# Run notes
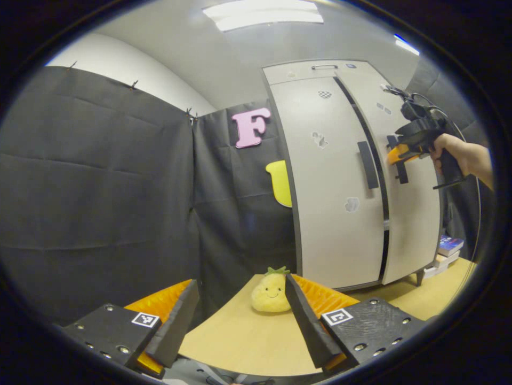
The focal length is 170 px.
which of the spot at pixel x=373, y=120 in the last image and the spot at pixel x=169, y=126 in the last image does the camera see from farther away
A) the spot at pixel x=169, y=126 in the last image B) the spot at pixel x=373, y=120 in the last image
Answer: A
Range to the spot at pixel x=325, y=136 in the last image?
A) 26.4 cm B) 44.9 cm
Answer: B
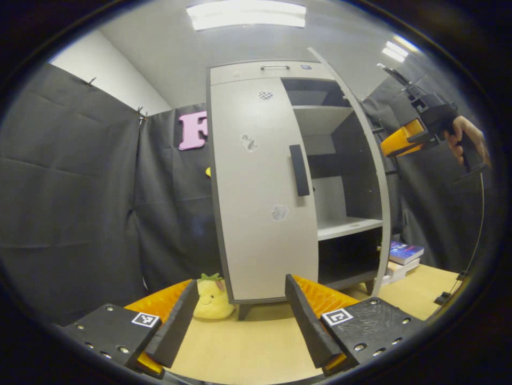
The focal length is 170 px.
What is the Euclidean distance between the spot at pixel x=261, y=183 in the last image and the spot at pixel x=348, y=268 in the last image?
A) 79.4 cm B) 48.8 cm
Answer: B
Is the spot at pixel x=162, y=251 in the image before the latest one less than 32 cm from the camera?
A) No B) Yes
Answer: A
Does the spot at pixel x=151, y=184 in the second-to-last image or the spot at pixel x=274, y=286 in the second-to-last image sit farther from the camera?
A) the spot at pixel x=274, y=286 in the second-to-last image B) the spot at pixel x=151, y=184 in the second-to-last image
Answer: B
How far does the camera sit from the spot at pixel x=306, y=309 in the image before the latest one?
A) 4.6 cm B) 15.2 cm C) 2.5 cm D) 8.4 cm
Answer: D
